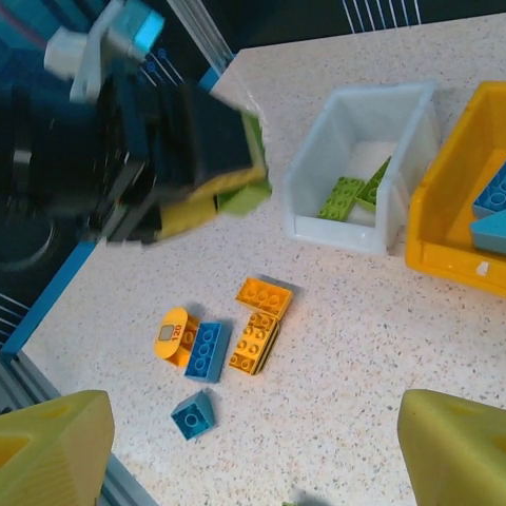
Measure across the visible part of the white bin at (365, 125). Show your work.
True size ~ 18.5 cm
Edge pixels: (325, 244), (396, 85)
Size in the image = sqrt((396 - 325)**2 + (244 - 85)**2) = 174 px
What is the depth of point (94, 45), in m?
0.22
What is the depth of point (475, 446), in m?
0.07
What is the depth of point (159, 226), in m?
0.24
